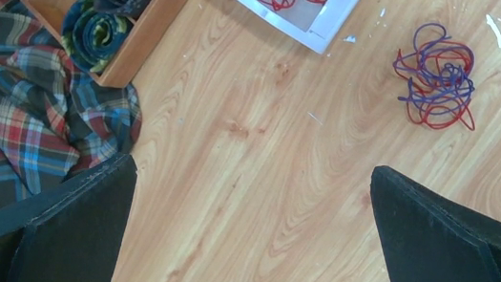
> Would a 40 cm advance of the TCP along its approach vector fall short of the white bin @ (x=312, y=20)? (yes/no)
No
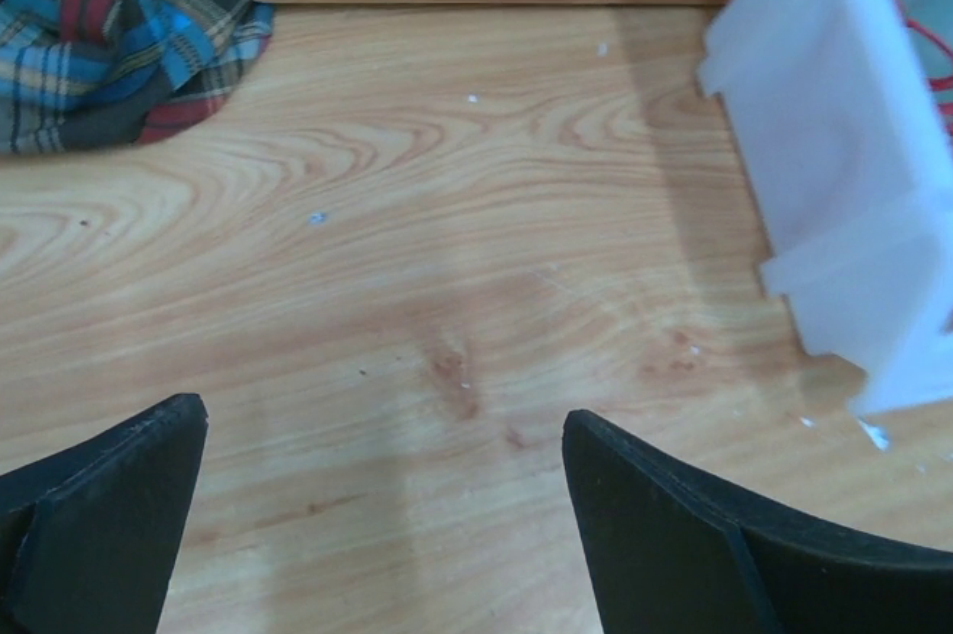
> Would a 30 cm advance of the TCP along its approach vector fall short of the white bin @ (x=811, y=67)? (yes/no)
No
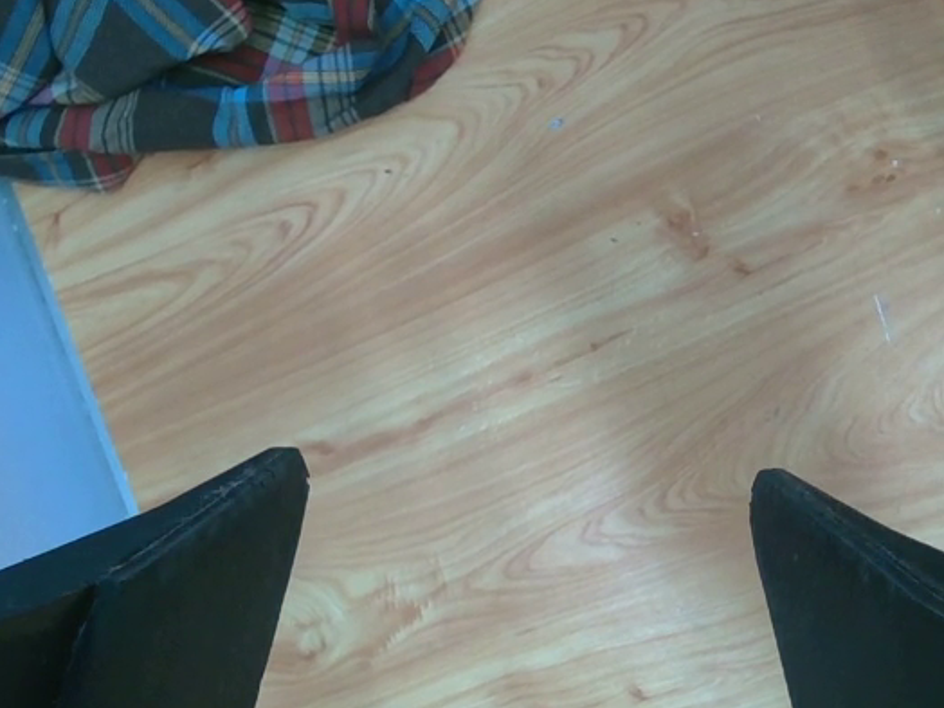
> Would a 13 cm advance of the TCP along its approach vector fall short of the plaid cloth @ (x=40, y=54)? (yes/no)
Yes
